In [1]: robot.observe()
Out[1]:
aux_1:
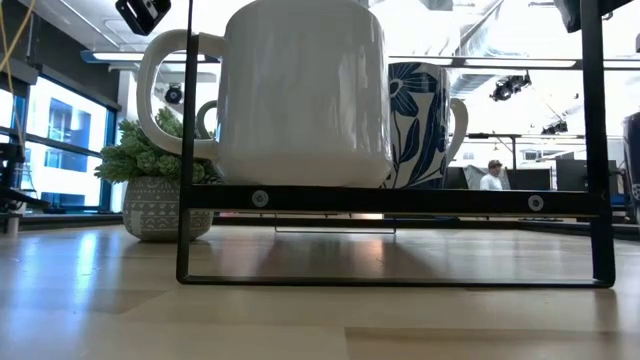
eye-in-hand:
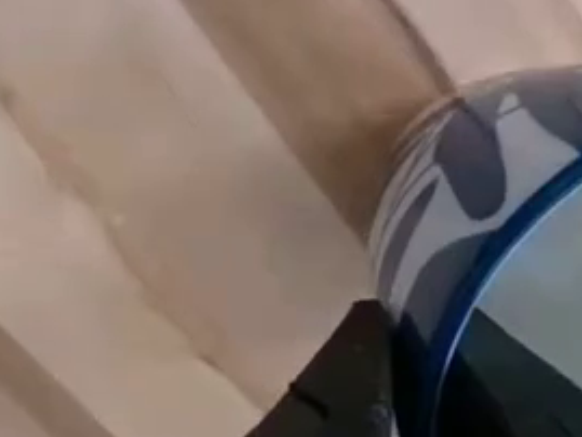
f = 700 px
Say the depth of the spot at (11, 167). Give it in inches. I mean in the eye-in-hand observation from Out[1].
6.9
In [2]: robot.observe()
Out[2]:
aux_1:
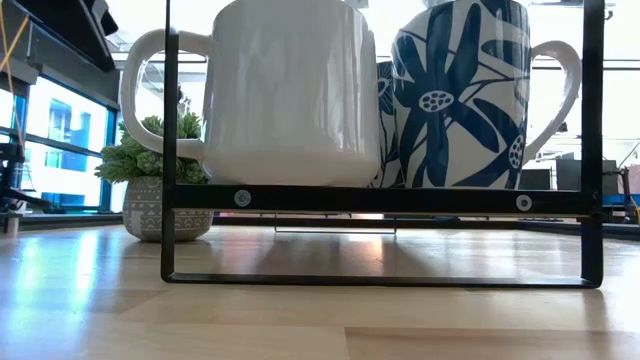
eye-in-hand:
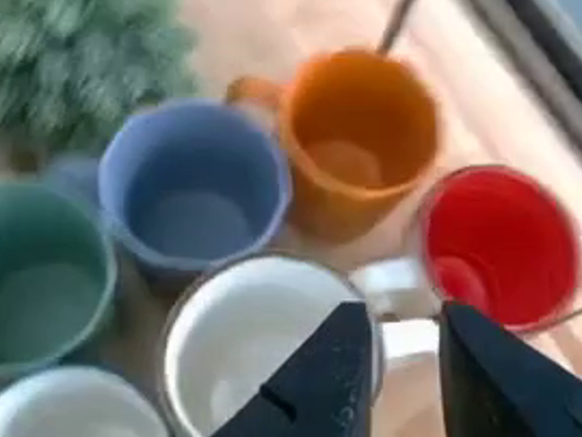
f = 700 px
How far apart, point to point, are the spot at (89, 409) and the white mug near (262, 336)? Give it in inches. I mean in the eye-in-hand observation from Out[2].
3.0
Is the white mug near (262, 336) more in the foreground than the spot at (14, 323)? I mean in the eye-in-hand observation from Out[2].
Yes.
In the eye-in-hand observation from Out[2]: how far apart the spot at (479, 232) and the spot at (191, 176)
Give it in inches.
6.5
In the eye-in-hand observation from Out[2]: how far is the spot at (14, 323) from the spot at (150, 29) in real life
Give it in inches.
7.0
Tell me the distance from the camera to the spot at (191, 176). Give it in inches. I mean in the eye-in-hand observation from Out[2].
16.0
